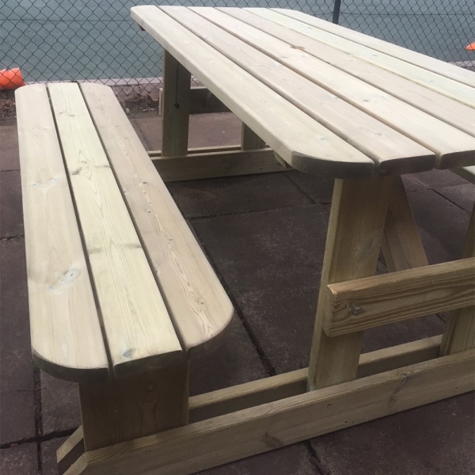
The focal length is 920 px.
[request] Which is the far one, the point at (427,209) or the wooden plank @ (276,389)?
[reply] point at (427,209)
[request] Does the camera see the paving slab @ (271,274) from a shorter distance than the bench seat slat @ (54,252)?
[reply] nope
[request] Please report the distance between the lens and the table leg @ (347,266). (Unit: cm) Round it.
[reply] 240
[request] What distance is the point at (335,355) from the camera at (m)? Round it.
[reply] 2.57
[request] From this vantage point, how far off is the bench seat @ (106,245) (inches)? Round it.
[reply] 92
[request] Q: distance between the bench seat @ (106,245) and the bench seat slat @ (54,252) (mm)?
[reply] 135
